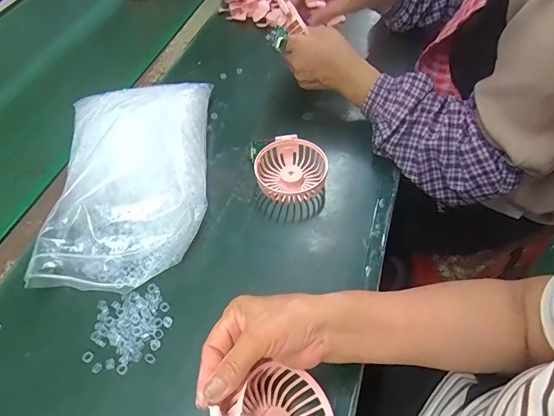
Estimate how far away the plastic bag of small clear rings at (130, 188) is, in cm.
48.1
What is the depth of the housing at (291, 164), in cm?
49.5
